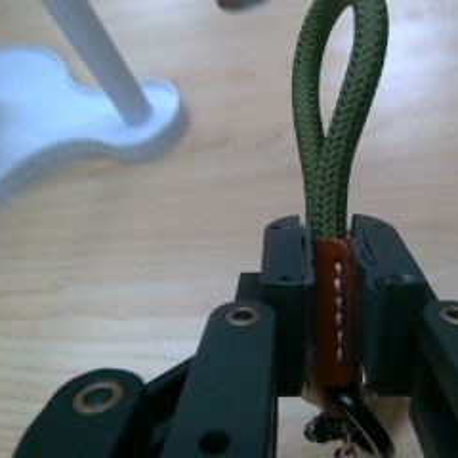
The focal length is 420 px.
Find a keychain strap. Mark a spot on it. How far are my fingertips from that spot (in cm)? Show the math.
Where the fingertips would meet: at (325, 260), depth: about 11.2 cm
Keychain strap: at (325, 149), depth: about 9.7 cm
Forward = object depth - fingertip depth = 9.7 - 11.2 = -1.5 cm
Right of the fingertips: about -0.1 cm
Down from the fingertips: about -2.7 cm
Total distance = sqrt(forward^2 + right^2 + down^2) = sqrt((-1.5)^2 + (-0.1)^2 + (-2.7)^2) = 3.1 cm
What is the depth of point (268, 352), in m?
0.065
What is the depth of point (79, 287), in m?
0.220
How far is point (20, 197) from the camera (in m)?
0.264
